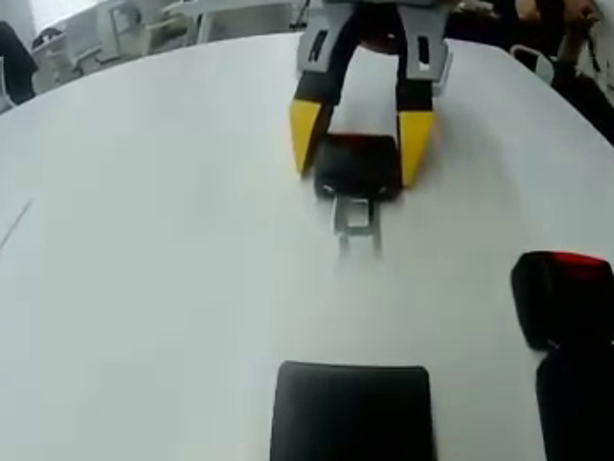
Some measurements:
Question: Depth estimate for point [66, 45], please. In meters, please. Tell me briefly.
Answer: The estimated depth of point [66, 45] from the camera is 3.347 meters.

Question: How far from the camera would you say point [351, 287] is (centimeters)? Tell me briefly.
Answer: Looking through the camera, point [351, 287] is about 17.9 centimeters away.

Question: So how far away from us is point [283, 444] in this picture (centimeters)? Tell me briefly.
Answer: Point [283, 444] sits 9.7 centimeters from the camera.

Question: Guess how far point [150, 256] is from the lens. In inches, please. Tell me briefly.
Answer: The camera sees point [150, 256] at a depth of 8.1 inches.

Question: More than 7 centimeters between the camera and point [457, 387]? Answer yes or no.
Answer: yes

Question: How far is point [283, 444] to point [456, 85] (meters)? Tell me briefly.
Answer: From point [283, 444] to point [456, 85] it is 0.419 meters.

